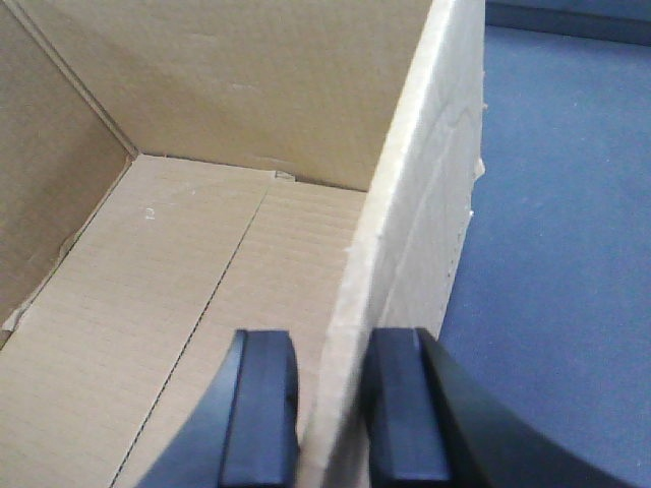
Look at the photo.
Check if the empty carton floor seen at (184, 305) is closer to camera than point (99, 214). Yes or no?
Yes

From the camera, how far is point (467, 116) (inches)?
I'd estimate 7.0 in.

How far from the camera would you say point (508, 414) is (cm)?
The depth is 7.9 cm.

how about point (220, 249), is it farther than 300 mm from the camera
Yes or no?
Yes

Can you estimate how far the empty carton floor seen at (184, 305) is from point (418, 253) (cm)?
My estimate is 23.4 cm.

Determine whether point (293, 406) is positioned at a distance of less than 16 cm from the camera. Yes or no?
Yes

